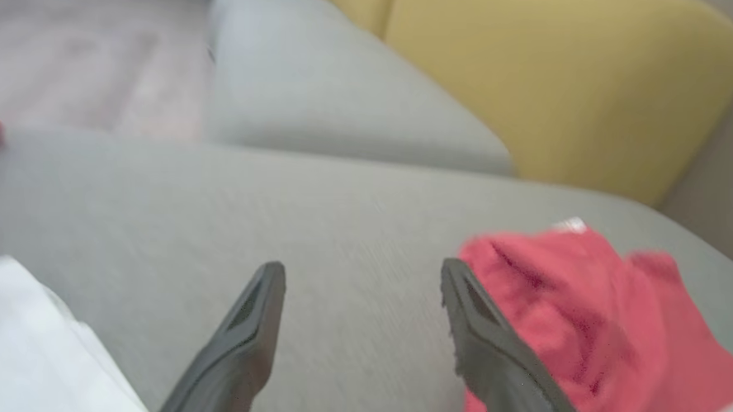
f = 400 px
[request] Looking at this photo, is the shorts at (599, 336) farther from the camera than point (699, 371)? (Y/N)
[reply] N
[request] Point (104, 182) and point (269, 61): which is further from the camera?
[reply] point (269, 61)
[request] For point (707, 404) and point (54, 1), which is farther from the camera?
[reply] point (54, 1)
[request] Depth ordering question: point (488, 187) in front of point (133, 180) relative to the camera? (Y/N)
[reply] N
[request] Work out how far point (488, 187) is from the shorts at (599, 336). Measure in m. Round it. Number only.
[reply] 0.31
